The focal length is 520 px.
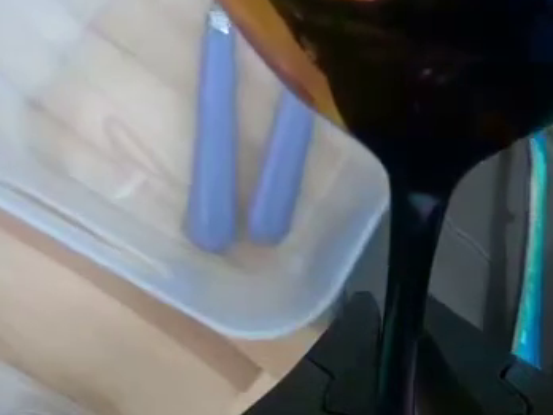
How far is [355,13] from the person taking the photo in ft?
0.196

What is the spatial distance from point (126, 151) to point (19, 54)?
0.055 metres

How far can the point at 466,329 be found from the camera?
3.26 inches

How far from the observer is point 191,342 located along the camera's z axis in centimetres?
21.9

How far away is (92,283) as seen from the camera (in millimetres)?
218

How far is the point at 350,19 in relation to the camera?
0.198 ft

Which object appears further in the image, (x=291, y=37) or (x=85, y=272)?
(x=85, y=272)

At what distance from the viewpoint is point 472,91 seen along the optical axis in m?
0.062

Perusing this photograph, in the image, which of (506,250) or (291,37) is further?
(506,250)

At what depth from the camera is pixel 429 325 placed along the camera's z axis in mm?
84

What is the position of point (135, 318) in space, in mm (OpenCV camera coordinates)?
(-56, 45, 218)

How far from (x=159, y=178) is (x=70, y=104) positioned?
0.046m

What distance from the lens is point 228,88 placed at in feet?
0.728

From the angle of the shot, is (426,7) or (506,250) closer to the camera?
(426,7)

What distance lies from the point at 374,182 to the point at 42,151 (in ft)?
0.448

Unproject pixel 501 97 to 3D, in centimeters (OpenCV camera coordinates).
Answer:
(2.8, -1.4, 6.2)

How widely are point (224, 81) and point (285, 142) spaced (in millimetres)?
35

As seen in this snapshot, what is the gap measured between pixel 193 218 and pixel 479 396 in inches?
6.61

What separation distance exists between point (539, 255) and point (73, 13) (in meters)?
0.230

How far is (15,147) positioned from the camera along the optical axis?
8.67 inches

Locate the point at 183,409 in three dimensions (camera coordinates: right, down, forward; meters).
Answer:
(-0.037, 0.083, 0.216)
